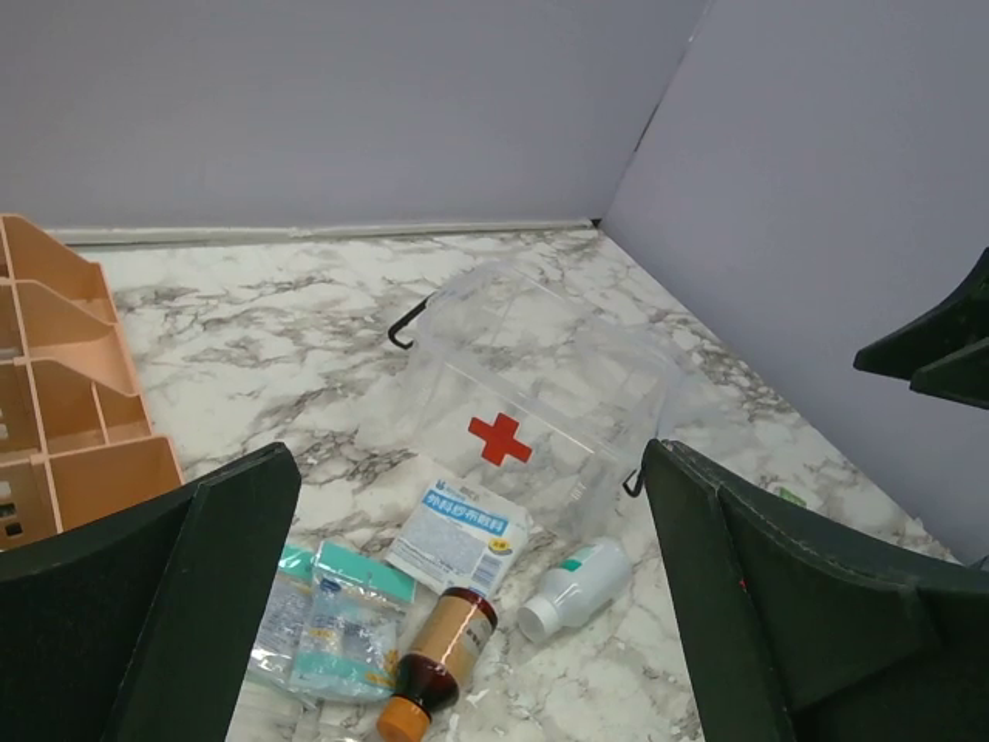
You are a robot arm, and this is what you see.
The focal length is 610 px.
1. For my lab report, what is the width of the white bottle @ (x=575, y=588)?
about 46 mm
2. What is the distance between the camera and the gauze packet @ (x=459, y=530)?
about 482 mm
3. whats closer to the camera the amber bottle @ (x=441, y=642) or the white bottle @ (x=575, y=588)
the amber bottle
